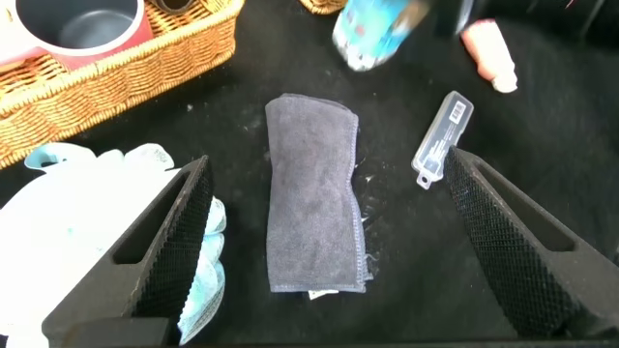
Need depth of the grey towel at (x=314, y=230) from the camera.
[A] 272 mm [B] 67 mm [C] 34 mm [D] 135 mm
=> A
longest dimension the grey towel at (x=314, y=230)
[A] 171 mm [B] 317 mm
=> A
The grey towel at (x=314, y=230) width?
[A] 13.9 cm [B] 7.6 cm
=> B
